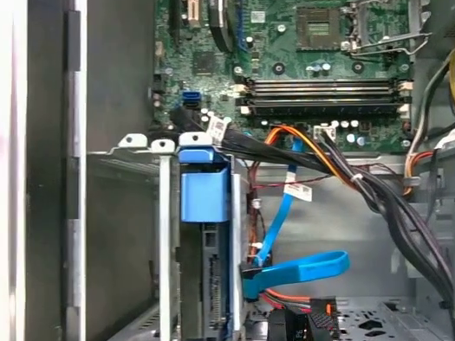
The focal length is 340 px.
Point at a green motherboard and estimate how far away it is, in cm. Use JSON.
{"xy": [288, 27], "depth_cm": 32.7}
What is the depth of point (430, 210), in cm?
25.2
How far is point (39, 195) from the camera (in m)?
0.168
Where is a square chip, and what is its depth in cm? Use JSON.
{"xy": [318, 28], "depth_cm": 32.5}
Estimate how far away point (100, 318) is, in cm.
21.6
